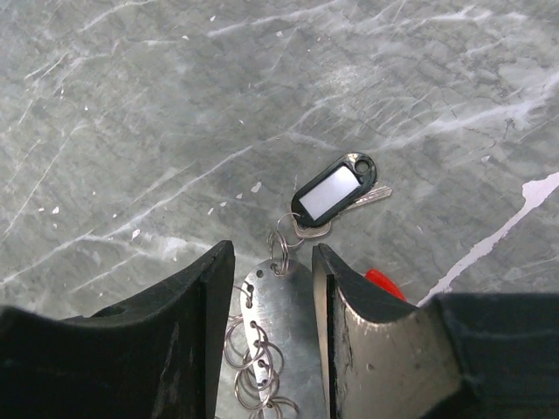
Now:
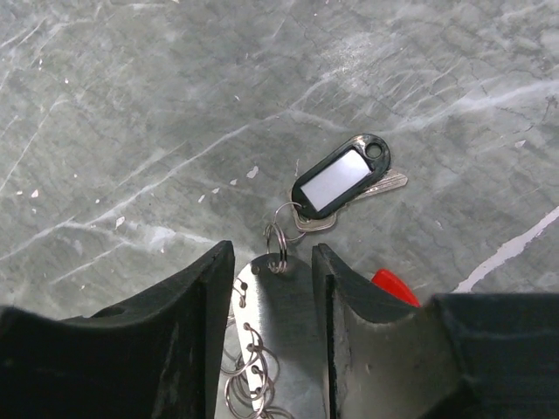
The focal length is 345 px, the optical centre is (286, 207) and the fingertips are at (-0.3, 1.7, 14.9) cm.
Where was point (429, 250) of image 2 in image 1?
[412, 251]
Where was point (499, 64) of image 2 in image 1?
[465, 92]
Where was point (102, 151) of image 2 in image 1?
[119, 170]
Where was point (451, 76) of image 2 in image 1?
[425, 102]
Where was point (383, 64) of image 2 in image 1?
[368, 92]
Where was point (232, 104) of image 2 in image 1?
[237, 127]
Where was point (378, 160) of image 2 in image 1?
[366, 174]
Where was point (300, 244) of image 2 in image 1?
[300, 249]
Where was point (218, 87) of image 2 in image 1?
[225, 113]
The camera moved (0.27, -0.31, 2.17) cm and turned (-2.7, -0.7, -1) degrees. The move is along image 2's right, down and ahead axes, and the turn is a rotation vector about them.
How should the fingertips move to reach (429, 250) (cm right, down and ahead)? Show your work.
Same point in image 1: (412, 251)
Lens distortion: small
With the camera's turn undone = (412, 251) rotated by (2.7, 0.7, 1) degrees = (416, 237)
Disparity in x = 416 - 429 = -13 px
Pixels from centre = 416 - 286 = 130 px
Depth = (focal length * move right - pixels from centre * move ahead) / disparity = (345 * 0.27 - 130 * 2.17) / (-13) = (93.15 - 282.1) / (-13) = -188.95 / (-13) = 14.5 cm
Right of the camera = (x - centre x) * depth / focal length = (429 - 286) * 14.5 / 345 = 6.0 cm
Down from the camera = (y - centre y) * depth / focal length = (250 - 207) * 14.5 / 345 = 1.8 cm
Offset = (right, down, depth) - fingertips = (6.0, 1.8, 14.5) - (-0.3, 1.7, 14.9) = (6.3, 0.1, -0.4) cm
Is that point where the fingertips would close? no
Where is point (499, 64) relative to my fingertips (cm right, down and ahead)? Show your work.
Same point in image 1: (465, 92)
Lens distortion: small
With the camera's turn undone = (465, 92) rotated by (2.7, 0.7, 1) degrees = (476, 76)
Disparity in x = 476 - 499 = -23 px
Pixels from centre = 476 - 286 = 190 px
Depth = (focal length * move right - pixels from centre * move ahead) / disparity = (345 * 0.27 - 190 * 2.17) / (-23) = (93.15 - 412.3) / (-23) = -319.15 / (-23) = 13.9 cm
Right of the camera: about 8.7 cm
Down from the camera: about -5.9 cm
Offset = (right, down, depth) - fingertips = (8.7, -5.9, 13.9) - (-0.3, 1.7, 14.9) = (9.0, -7.6, -1.0) cm
Is that point where the fingertips would close? no
